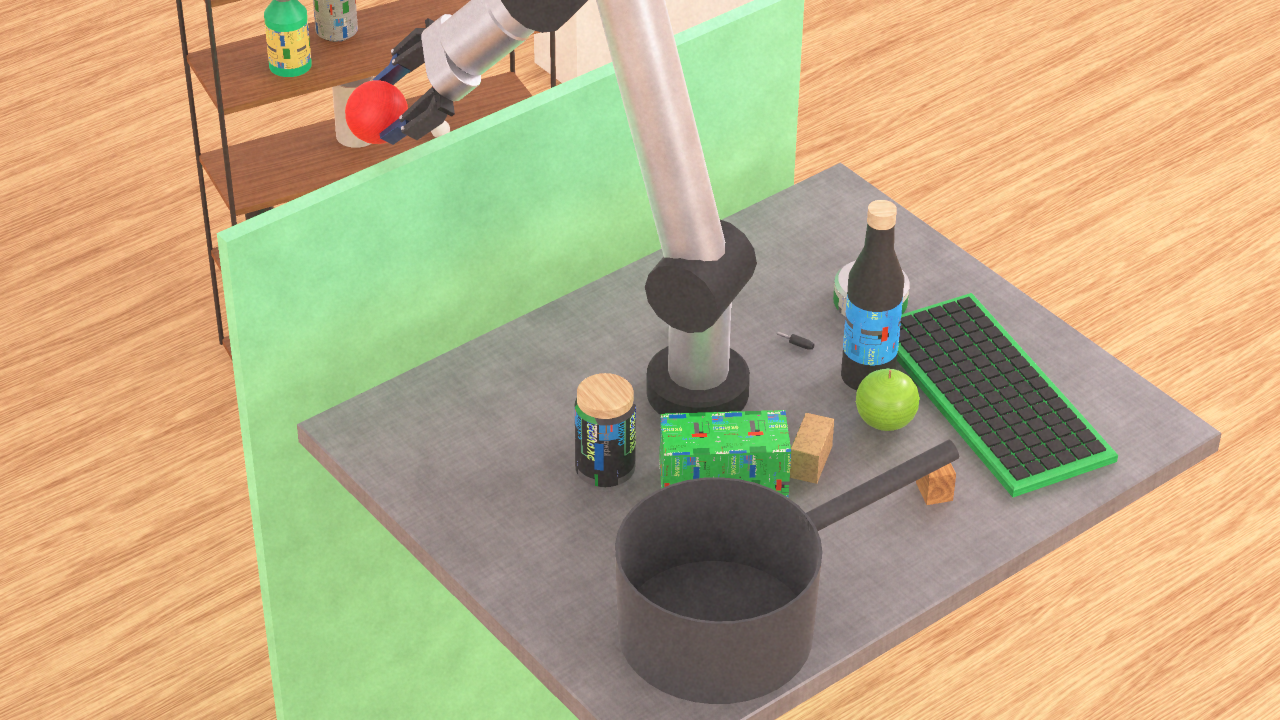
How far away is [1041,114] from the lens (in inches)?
191.56

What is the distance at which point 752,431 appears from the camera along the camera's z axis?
2.705 m

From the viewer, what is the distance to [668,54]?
258.8cm

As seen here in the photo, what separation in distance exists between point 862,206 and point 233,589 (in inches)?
50.94

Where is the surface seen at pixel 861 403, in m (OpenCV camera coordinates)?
(0.237, 0.047, 2.793)

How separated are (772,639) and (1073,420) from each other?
515 millimetres

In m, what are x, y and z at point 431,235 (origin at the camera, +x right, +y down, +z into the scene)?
(-0.234, -0.140, 2.938)

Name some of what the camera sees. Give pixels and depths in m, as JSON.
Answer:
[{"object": "bottle", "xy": [873, 300], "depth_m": 2.781}, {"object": "box", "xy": [726, 447], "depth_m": 2.686}]

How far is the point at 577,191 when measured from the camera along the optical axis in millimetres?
3056

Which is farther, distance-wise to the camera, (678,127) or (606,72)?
(606,72)

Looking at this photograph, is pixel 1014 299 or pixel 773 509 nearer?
pixel 773 509

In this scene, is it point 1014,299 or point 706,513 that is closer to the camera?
point 706,513

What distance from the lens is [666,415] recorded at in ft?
8.933

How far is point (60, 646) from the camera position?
12.547 feet

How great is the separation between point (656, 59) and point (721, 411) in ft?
1.398

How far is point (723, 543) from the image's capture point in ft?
8.676

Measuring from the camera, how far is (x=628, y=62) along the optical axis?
258.2 centimetres

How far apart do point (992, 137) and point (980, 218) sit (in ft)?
0.818
